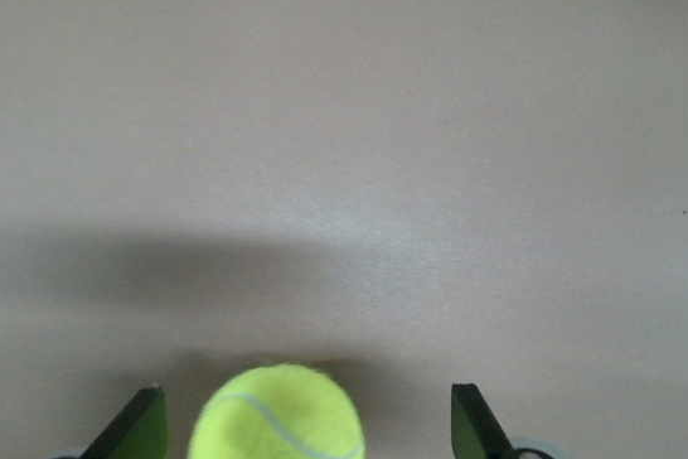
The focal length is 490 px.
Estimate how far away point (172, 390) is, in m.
0.210
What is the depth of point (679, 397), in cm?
24.0
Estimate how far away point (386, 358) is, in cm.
22.2
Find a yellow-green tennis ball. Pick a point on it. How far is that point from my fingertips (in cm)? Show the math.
Where the fingertips would meet: at (311, 418), depth ≈ 16.4 cm
Yellow-green tennis ball: at (277, 447), depth ≈ 16.6 cm
Ahead = object depth - fingertip depth = 16.6 - 16.4 = 0.2 cm
Right of the fingertips ≈ -1.2 cm
Down from the fingertips ≈ 1.1 cm
Straight-line distance = sqrt(ahead^2 + right^2 + down^2) = sqrt(0.2^2 + (-1.2)^2 + 1.1^2) = 1.6 cm
